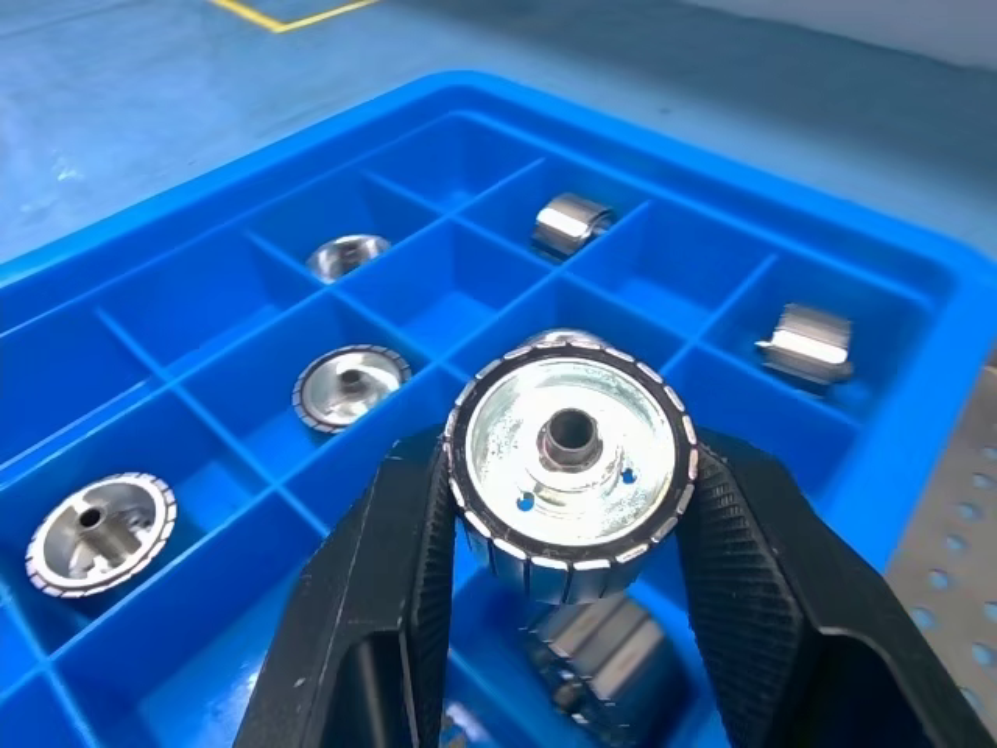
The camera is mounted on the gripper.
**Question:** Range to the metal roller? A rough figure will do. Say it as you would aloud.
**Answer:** eighty-three millimetres

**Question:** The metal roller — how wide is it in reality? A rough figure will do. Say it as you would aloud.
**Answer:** thirty-four millimetres

